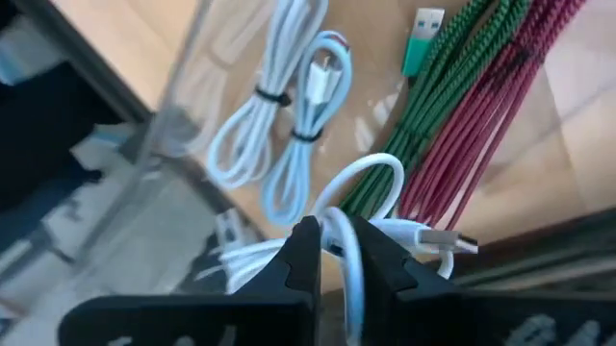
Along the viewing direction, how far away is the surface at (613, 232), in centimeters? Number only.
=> 18.2
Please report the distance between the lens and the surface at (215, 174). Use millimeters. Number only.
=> 201
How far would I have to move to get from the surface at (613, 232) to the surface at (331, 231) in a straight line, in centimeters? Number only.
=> 19.1
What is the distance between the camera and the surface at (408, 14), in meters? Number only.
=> 0.145
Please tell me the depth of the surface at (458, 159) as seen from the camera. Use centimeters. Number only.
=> 16.1
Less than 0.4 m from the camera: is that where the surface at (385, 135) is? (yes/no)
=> yes
